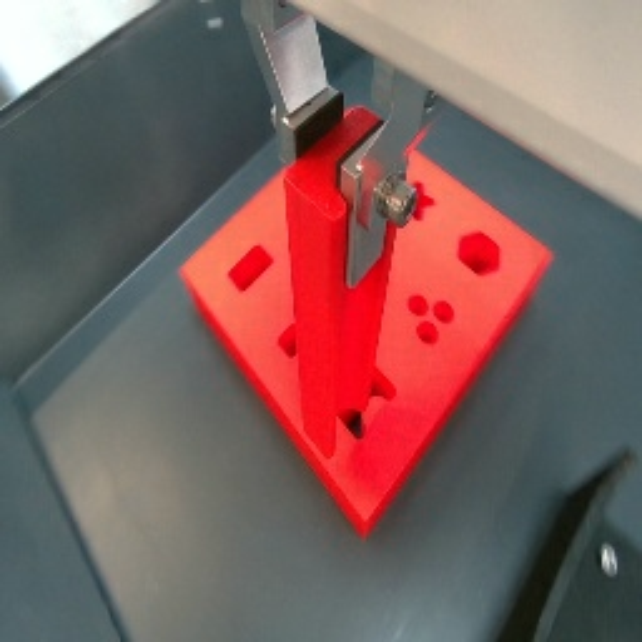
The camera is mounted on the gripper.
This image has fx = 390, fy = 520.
Which is more close to camera, the point at (194, 111) or the point at (194, 287)?
=> the point at (194, 287)
Would you say the point at (389, 477) or the point at (357, 344) is farther from the camera?
=> the point at (389, 477)
Judging by depth only, is the point at (71, 249) nearer to the viewer than the point at (46, 568)? True or false?
=> false
Please report the distance between the lens and the point at (21, 304). Roughly is fine. Write numbers in words.
=> fourteen inches
What's the as-the-crow-flies distance from the point at (194, 287) to the point at (357, 344)? Roughly is fine. Write numbers in words.
=> eight inches
